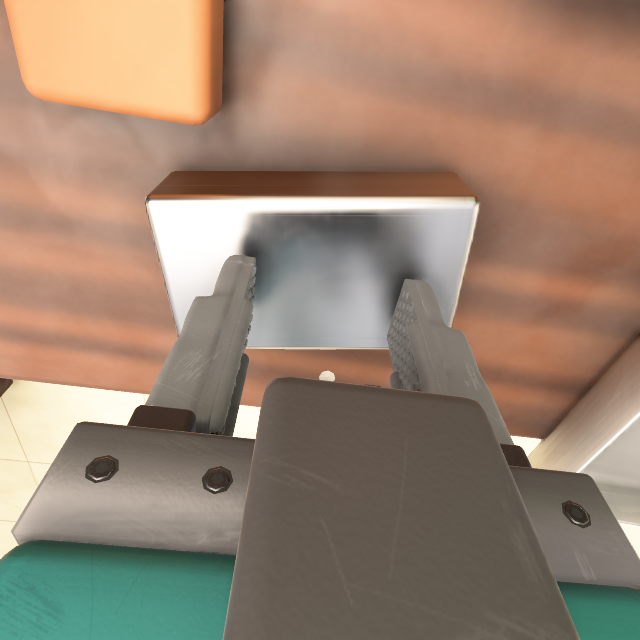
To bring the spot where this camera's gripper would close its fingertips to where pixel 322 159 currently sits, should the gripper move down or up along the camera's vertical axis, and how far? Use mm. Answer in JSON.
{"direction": "up", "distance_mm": 57}

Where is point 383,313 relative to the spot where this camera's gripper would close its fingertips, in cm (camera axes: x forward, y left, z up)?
(1.2, -2.4, -0.5)

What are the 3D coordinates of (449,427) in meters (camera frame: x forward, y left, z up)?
(0.053, -0.017, -0.014)

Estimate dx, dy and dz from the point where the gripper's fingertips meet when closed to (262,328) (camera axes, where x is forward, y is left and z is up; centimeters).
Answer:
(1.7, 2.7, -1.2)

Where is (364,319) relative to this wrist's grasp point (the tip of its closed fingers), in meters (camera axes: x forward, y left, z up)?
(0.014, -0.016, -0.008)

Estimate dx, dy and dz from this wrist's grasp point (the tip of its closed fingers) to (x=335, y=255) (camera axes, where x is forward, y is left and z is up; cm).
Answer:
(-0.3, -0.4, 1.6)

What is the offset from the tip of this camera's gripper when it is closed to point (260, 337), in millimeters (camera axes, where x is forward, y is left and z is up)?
(20, 28, -16)

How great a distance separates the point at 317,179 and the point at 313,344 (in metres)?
0.068

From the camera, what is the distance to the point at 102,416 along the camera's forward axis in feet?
4.473

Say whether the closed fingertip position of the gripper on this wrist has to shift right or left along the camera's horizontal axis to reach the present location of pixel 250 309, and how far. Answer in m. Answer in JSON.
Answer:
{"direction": "left", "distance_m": 0.023}

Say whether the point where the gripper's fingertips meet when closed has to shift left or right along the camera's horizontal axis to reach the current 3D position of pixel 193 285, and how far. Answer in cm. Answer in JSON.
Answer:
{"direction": "left", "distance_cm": 5.2}

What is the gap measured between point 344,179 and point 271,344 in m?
0.075

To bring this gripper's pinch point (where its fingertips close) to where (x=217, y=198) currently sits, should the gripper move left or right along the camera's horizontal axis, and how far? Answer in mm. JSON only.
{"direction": "left", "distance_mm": 38}

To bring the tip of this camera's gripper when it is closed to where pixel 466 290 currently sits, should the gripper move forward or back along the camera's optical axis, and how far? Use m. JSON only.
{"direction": "forward", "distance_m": 0.046}

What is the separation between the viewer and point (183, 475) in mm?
65

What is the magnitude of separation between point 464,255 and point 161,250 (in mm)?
114

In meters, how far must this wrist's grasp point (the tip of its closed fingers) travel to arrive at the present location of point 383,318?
0.029

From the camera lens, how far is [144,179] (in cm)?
17.4

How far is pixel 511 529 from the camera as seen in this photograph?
43mm

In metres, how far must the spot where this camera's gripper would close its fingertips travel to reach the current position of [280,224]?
0.032
